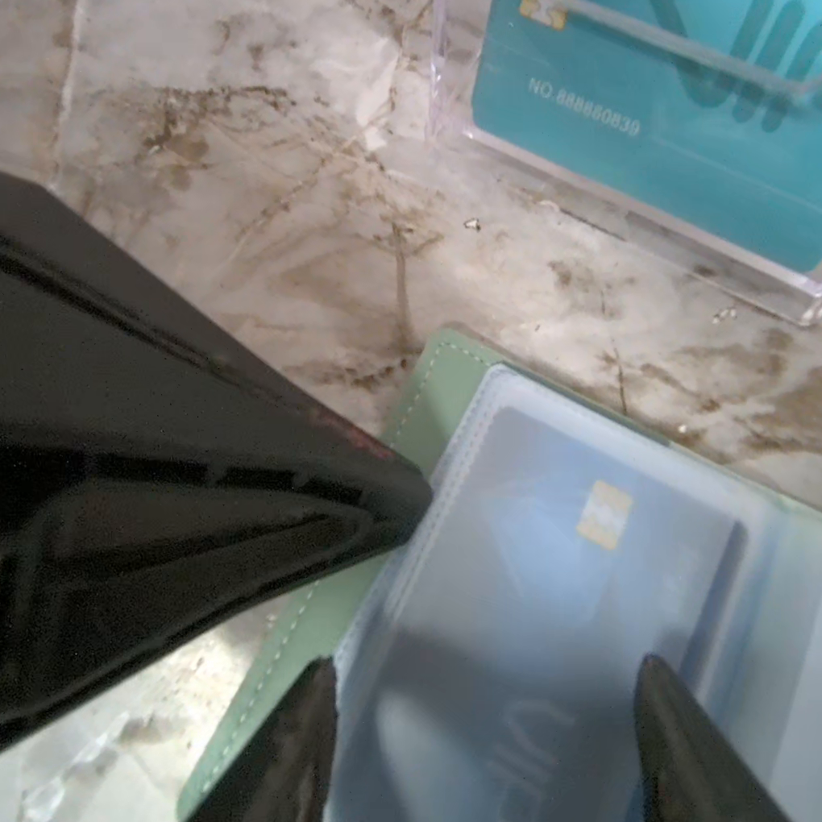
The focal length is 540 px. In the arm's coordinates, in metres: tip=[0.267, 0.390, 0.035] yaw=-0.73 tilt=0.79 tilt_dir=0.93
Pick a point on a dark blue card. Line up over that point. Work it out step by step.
Dark blue card: at (560, 570)
Going straight down, the gripper lands at: (482, 682)
Error right in the image ≈ 0.015 m
Error up in the image ≈ 0.018 m
Image right, in the arm's axes = (cos(yaw), sin(yaw)) = (cos(-0.73), sin(-0.73)) = (0.745, -0.667)
Image up, in the arm's axes = (-sin(yaw), cos(yaw)) = (0.667, 0.745)
Move = error right × image right + error up × image up = 0.015 × (0.745, -0.667) + 0.018 × (0.667, 0.745) = (0.023, 0.003) m
Goal = tip + move = (0.267, 0.390) + (0.023, 0.003) = (0.290, 0.393) m
Distance to move = √(0.023² + 0.003²) = 0.023 m
Lined up to begin with (within 0.02 m)? 0.023 ≥ 0.02, so no
